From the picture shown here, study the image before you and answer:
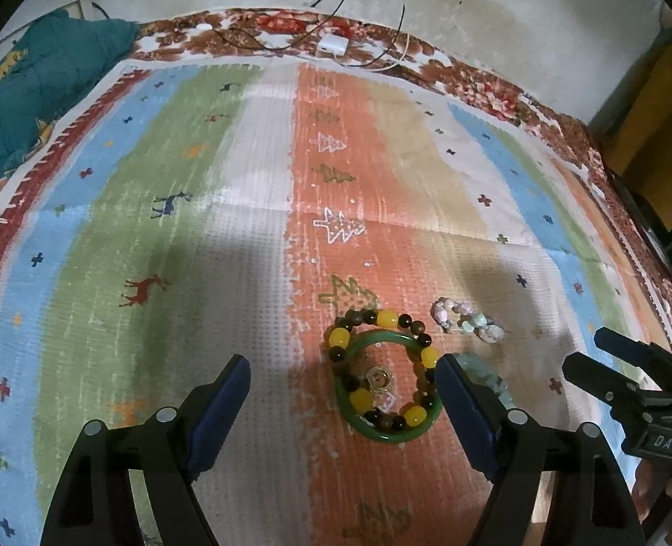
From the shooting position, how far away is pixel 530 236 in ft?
1.014

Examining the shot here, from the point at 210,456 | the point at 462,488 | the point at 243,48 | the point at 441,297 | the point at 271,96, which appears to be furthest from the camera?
the point at 243,48

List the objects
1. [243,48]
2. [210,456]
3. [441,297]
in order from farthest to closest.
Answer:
[243,48] > [441,297] > [210,456]

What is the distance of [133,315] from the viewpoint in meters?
0.150

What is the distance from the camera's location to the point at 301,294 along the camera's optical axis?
0.627 ft

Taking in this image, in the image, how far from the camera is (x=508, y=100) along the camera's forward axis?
664 millimetres

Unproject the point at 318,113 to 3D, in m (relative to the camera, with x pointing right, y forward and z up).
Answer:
(-0.025, 0.341, 0.214)

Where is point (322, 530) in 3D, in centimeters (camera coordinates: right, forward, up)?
(-0.9, 10.8, -14.0)

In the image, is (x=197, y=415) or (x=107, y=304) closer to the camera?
(x=197, y=415)

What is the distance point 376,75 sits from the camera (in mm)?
499

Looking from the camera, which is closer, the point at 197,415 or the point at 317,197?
the point at 197,415

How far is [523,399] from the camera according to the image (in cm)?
18.2

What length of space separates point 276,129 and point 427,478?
1.177 feet

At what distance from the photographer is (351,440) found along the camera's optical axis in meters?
0.144

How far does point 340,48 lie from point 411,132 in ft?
1.294

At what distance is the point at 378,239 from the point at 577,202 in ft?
1.972

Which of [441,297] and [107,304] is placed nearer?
[107,304]

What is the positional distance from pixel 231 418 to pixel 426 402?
4.94 inches

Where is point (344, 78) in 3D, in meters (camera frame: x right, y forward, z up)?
(0.014, 0.443, 0.364)

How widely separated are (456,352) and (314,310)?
4.31 inches

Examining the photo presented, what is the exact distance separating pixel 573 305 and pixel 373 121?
1.201 ft

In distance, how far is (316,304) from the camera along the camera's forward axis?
18.9cm

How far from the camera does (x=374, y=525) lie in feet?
0.375
